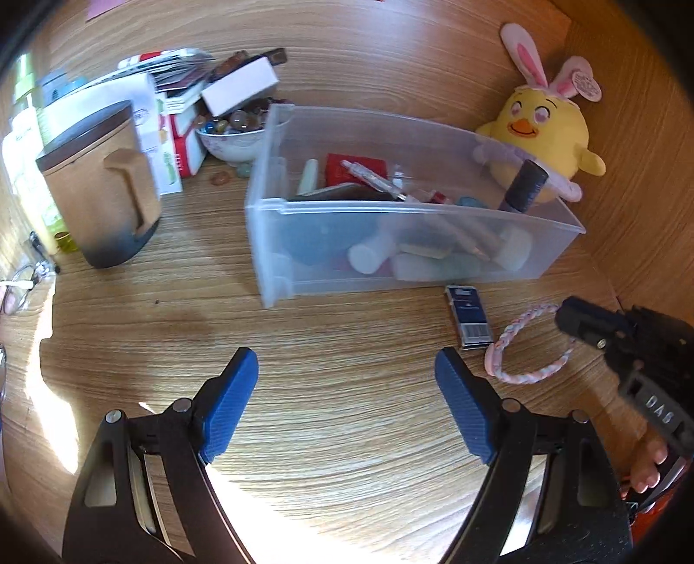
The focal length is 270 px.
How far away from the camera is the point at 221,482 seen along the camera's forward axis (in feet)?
0.308

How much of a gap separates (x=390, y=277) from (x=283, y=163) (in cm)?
15.9

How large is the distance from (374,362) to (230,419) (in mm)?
92

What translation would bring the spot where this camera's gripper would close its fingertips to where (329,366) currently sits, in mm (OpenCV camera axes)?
(-9, 14, 14)

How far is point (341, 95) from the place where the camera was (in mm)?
282

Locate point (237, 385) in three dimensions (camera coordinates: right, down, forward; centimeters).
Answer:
(-4.1, 3.9, 8.7)

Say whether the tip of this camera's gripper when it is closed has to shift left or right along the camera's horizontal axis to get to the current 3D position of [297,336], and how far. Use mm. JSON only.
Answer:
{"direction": "left", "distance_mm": 29}

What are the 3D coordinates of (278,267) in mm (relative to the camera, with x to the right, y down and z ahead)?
(-37, -7, 140)

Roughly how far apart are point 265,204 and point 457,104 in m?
0.367

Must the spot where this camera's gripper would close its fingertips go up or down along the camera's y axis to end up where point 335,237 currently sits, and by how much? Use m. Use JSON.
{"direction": "up", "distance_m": 0.056}

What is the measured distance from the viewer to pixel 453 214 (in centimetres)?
12.6

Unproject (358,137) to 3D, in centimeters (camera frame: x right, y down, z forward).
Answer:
(1.1, -14.0, 23.4)

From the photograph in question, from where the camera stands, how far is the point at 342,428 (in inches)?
4.87

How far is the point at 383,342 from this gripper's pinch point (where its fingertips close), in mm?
37

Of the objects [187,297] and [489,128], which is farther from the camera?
[489,128]

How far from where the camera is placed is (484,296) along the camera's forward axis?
7.63 inches

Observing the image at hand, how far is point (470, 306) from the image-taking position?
176mm

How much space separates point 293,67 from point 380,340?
1.036 feet

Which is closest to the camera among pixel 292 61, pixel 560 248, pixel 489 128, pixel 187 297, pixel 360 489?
pixel 360 489

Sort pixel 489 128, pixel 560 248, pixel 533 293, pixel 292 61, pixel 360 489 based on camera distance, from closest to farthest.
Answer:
pixel 360 489 < pixel 560 248 < pixel 533 293 < pixel 292 61 < pixel 489 128

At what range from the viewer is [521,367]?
157 mm

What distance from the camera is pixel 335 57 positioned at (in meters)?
0.240

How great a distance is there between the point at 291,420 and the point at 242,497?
5.2cm

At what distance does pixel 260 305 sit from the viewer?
16.3 centimetres

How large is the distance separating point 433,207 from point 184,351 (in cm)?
16.1

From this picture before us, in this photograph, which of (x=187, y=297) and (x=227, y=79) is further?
(x=227, y=79)
